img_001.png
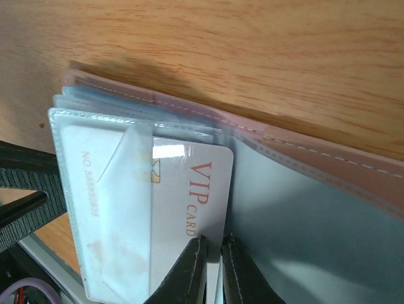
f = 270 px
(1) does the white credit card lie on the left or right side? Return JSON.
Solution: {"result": "left"}
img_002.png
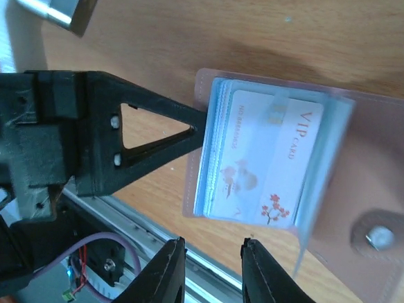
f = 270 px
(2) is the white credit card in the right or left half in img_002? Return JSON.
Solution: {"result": "right"}
